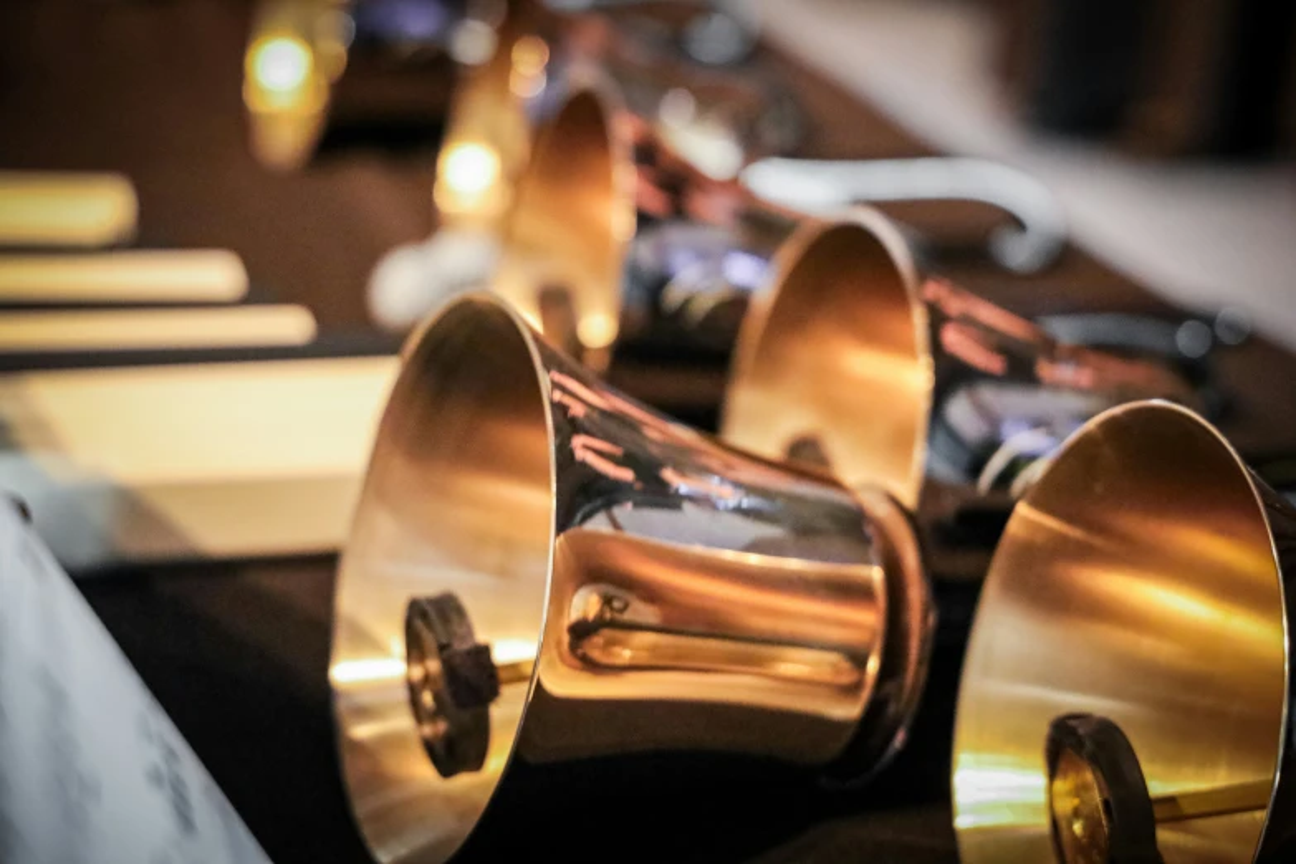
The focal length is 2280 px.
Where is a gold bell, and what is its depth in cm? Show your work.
Position in the image: (598, 593)
Opposite edges: (345, 563), (931, 628)
Size in the image = √((931 - 345)² + (628 - 563)²) = 590 px
True size ≈ 11.5 cm
Distance = focal length × true size / size in the image = 2280 × 11.5 / 590 = 44.4 cm
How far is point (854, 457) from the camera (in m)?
0.536
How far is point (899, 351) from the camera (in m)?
0.526
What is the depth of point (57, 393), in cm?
57.8
